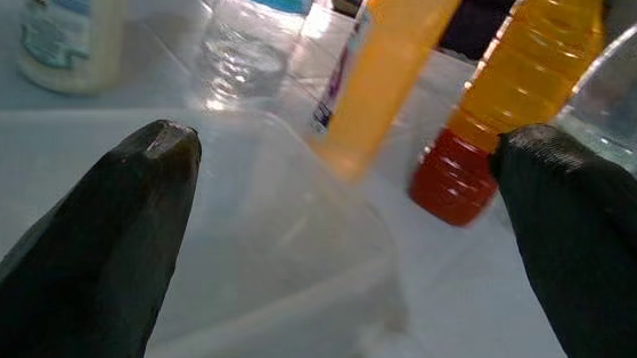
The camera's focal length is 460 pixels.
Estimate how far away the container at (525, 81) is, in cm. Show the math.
Physical size ≈ 5.7 cm
Edge pixels: (487, 54), (561, 106)
Size in pixels = √((561 - 487)² + (106 - 54)²) = 90 px
Depth = focal length × physical size / size in pixels = 460 × 5.7 / 90 = 29.1 cm
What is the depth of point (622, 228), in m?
0.06
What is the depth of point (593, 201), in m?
0.07
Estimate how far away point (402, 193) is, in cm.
33.1
